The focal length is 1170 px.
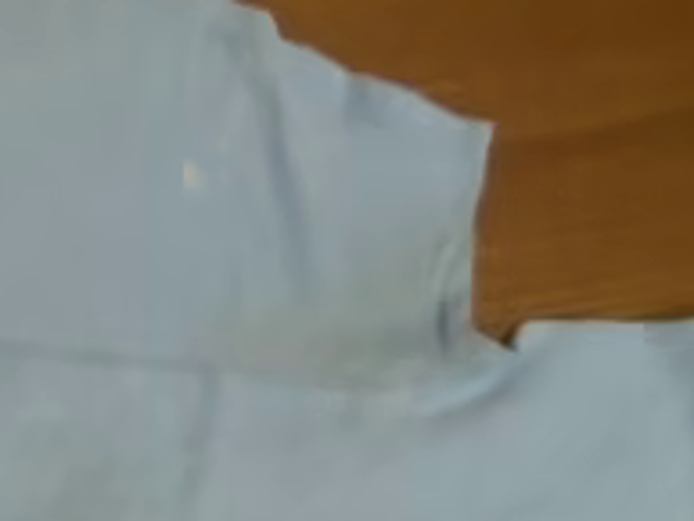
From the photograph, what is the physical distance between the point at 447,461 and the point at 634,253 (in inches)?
4.40

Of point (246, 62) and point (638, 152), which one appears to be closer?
point (246, 62)

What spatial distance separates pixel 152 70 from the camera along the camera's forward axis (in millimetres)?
389

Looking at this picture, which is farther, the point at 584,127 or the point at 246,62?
the point at 584,127

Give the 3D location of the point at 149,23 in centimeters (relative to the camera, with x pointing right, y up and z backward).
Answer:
(-6.8, 8.1, -39.4)

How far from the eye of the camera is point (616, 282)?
17.20 inches

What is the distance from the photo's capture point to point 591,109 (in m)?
0.45

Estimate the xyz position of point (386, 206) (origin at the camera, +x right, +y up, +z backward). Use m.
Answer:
(0.012, 0.019, -0.409)

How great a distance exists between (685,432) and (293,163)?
0.17 meters

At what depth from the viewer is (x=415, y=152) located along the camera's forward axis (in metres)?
0.42

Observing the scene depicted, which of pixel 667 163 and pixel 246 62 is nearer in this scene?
pixel 246 62

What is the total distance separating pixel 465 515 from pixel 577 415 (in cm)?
5.7

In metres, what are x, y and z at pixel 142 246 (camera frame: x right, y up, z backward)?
(-0.066, 0.005, -0.371)

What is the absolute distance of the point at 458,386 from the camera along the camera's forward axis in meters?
0.40

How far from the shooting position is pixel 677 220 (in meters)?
0.45

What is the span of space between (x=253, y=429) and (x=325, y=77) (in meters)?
0.13

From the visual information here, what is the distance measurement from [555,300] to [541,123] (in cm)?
6.7

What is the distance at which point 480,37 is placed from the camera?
1.457 ft

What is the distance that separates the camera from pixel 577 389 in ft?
1.37

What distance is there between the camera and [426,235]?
41.2cm

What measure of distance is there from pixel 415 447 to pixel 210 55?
5.85 inches
